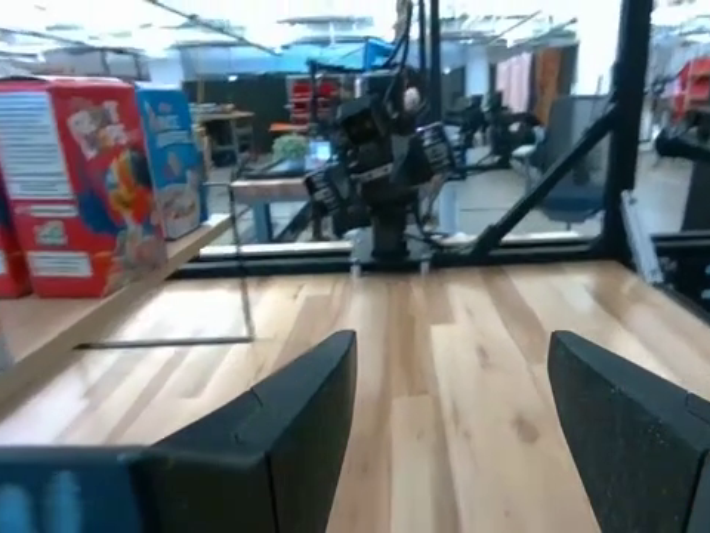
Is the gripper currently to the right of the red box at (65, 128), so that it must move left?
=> yes
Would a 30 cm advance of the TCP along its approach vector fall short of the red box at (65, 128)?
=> no
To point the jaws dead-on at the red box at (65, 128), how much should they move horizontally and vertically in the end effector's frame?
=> 19.8 cm left / 4.0 cm up
